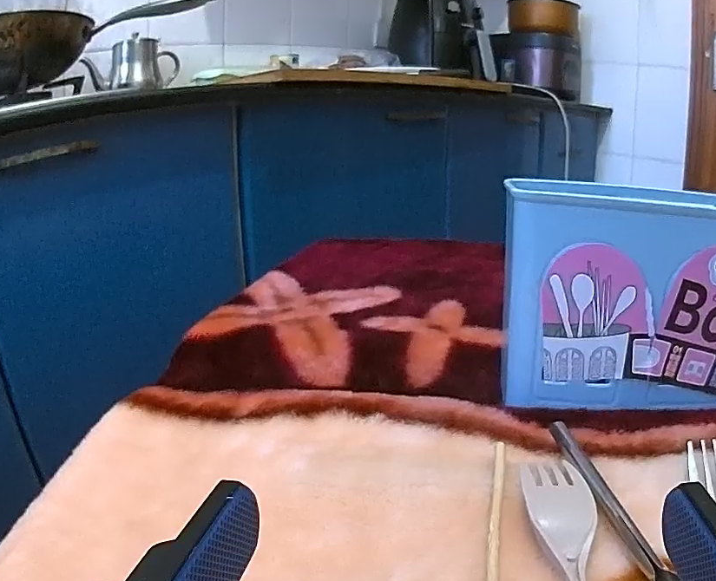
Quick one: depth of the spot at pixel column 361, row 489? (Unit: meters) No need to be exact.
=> Around 0.20 meters
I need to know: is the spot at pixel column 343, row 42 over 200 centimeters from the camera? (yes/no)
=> No
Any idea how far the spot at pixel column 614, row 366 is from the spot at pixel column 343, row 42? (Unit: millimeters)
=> Around 1377 millimeters
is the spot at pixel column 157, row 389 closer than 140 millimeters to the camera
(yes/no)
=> No
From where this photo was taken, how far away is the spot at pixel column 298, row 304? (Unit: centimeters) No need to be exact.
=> Around 40 centimeters
